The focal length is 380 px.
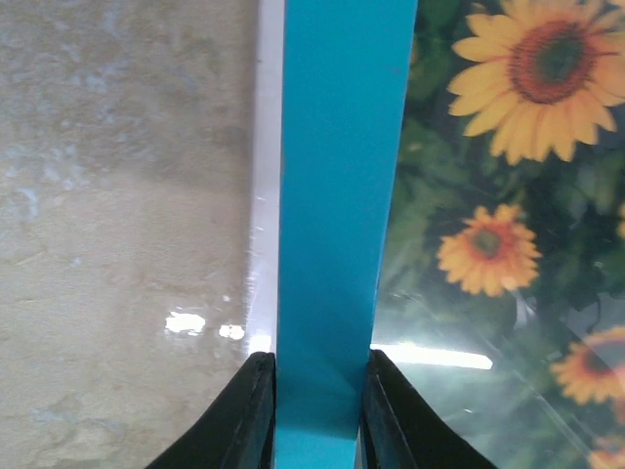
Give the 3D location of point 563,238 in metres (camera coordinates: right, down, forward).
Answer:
(0.103, 0.001, 0.155)

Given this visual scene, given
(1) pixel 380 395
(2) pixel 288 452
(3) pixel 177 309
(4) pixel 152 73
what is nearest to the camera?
(1) pixel 380 395

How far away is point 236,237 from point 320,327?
0.08 m

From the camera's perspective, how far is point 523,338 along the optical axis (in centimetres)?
17.1

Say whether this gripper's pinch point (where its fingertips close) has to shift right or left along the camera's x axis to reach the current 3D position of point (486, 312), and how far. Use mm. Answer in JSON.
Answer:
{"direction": "right", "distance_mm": 73}

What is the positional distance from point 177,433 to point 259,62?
15.9cm

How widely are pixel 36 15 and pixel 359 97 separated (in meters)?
0.12

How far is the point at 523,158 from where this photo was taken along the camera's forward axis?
0.14 metres

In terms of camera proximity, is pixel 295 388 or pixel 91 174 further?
pixel 91 174

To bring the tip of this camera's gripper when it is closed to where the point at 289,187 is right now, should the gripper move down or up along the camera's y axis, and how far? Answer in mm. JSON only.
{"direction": "up", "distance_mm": 43}

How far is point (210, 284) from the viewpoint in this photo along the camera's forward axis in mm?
152

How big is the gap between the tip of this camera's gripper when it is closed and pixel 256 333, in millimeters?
70

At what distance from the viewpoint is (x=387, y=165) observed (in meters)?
0.07

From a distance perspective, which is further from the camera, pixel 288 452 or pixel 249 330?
pixel 249 330

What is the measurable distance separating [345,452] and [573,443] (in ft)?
0.54

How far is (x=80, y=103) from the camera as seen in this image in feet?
0.42

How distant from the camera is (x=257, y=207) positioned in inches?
5.73

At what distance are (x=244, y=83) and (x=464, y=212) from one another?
0.10 metres

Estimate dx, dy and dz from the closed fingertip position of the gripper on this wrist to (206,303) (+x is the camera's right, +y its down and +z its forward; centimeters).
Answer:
(-4.5, -0.6, 5.9)

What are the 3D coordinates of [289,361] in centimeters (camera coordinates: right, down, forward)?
(-0.5, 2.7, 8.3)

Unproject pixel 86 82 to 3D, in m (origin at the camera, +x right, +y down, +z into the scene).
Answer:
(-0.077, -0.052, 0.128)

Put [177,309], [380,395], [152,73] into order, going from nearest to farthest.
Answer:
[380,395], [152,73], [177,309]

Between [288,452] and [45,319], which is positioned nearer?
[288,452]

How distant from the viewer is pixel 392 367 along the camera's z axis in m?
0.08

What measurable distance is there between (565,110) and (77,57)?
0.17 metres

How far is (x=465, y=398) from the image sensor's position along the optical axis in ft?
0.58

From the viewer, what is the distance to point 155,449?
0.17 meters
